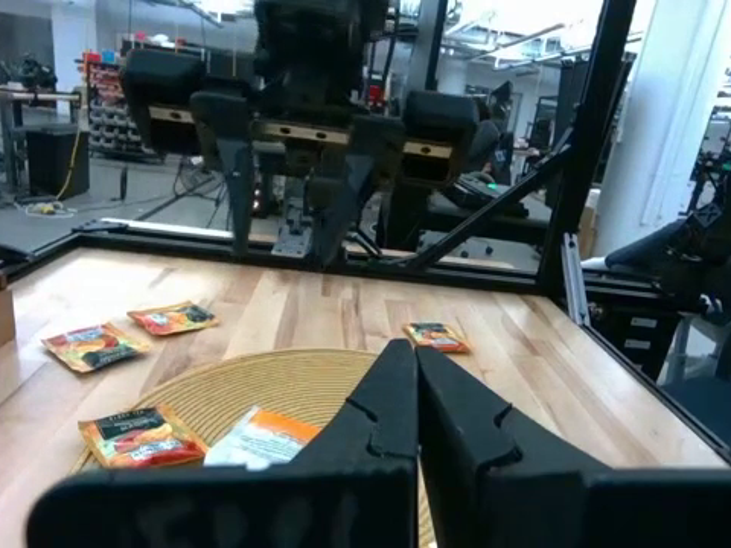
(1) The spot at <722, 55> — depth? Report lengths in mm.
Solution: Depth: 3211 millimetres.
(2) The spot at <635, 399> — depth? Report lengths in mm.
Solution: Depth: 537 millimetres.
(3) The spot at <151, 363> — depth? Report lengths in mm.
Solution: Depth: 492 millimetres.
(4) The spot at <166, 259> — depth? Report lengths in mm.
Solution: Depth: 771 millimetres.
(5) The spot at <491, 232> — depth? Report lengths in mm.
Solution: Depth: 947 millimetres.
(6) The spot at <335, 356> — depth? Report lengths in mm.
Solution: Depth: 546 millimetres.
